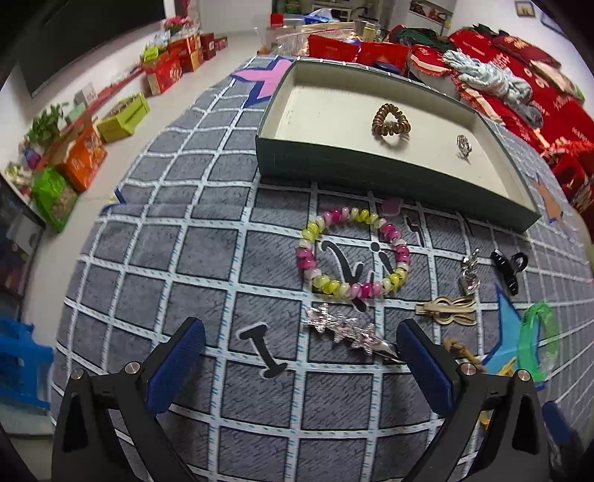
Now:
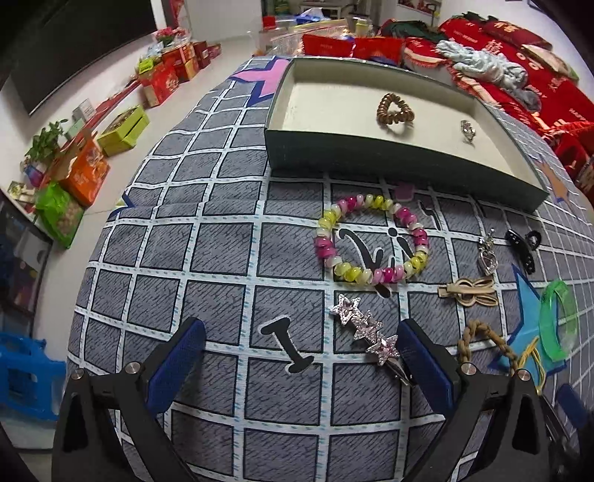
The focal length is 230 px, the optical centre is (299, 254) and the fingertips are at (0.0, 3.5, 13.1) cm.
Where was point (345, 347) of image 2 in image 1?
[319, 356]
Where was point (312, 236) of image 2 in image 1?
[295, 246]
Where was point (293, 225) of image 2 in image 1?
[277, 235]
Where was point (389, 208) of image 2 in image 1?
[374, 223]
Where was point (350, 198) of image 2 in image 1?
[335, 210]
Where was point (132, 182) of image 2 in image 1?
[125, 178]
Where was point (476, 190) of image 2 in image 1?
[466, 207]
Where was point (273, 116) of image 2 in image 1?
[267, 121]
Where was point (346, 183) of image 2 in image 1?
[334, 194]
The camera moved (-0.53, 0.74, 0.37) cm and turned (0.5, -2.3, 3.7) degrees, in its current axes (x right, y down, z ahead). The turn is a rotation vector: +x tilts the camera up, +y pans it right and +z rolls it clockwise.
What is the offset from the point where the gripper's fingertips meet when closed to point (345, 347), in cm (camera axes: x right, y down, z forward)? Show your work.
In image 1: (319, 356)
Lens distortion: too large to triangulate
Estimated depth: about 10.9 cm
Right of the camera: about 2.4 cm
Down from the camera: about 4.8 cm
Offset = (right, down, depth) - fingertips = (2.4, 4.8, 10.9) - (0.0, 3.5, 13.1) = (2.4, 1.3, -2.2) cm
Between the fingers? maybe
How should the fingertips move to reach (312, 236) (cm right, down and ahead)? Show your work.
In image 1: (295, 246)
Lens distortion: small
With the camera's turn undone = (295, 246) rotated by (-0.5, 2.3, -3.7) degrees = (304, 248)
Disparity in y = 248 - 236 = 12 px
Pixels from centre = 248 - 254 = -6 px
Depth = (focal length * move down - pixels from centre * move ahead) / disparity = (230 * 0.74 - (-6) * 0.37) / 12 = (170.2 - (-2.22)) / 12 = 172.42 / 12 = 14.4 cm
Right of the camera = (x - centre x) * depth / focal length = (312 - 299) * 14.4 / 230 = 0.8 cm
Down from the camera = (y - centre y) * depth / focal length = (236 - 254) * 14.4 / 230 = -1.1 cm
Offset = (right, down, depth) - fingertips = (0.8, -1.1, 14.4) - (0.0, 3.5, 13.1) = (0.8, -4.6, 1.3) cm
Between the fingers? no
